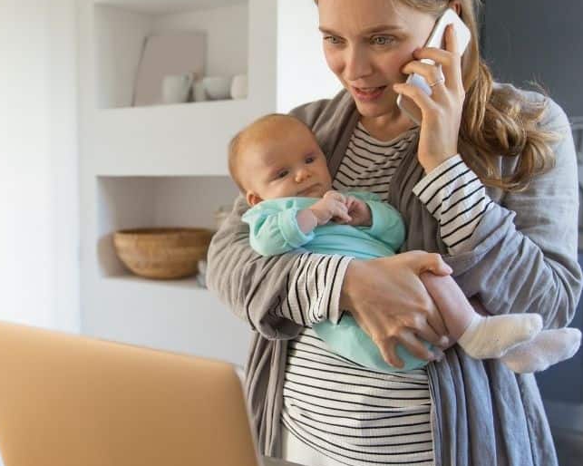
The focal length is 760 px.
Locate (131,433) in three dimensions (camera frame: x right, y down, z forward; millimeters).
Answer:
(-131, 166, 614)

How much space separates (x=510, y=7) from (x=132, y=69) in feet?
7.35

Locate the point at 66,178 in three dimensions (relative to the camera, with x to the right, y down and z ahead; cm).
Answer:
(-79, -19, 262)

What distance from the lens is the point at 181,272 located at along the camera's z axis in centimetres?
259

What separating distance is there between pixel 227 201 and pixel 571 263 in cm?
171

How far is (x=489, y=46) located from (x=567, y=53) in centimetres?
43

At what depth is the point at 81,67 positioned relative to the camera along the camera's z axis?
2643 millimetres

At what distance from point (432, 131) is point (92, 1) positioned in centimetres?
189

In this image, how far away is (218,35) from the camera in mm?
2687

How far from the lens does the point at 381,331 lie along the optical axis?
1017 millimetres

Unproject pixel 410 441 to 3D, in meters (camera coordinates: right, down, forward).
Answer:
(0.17, 0.30, 1.10)

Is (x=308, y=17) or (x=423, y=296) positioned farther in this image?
(x=308, y=17)

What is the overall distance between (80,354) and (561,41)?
3.81 m

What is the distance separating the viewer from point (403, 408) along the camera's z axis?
3.61 ft

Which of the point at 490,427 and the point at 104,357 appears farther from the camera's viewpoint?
the point at 490,427

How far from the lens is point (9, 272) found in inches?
93.7

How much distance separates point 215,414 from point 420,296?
1.65ft

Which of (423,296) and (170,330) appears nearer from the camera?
(423,296)

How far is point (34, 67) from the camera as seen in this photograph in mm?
2454

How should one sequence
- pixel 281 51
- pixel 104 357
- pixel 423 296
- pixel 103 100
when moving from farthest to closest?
pixel 103 100, pixel 281 51, pixel 423 296, pixel 104 357

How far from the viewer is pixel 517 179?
1106 mm

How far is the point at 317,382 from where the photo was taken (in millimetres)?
1151

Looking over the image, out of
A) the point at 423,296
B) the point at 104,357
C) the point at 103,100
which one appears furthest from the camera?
the point at 103,100
